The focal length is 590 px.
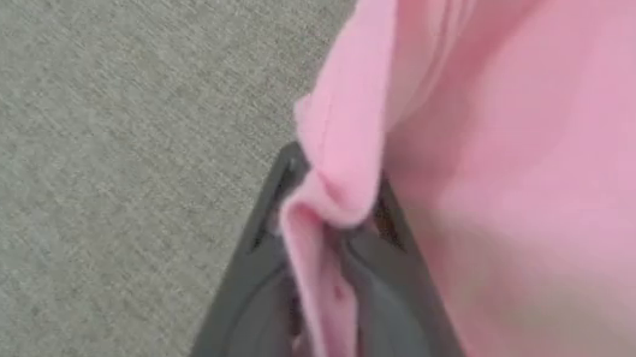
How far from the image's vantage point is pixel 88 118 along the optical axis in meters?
0.18

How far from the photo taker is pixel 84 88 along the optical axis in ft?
0.59

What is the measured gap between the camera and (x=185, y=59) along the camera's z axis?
0.17m

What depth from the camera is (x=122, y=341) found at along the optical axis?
0.486 feet

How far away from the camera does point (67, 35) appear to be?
0.610ft

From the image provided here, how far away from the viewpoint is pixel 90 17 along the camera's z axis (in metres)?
0.18
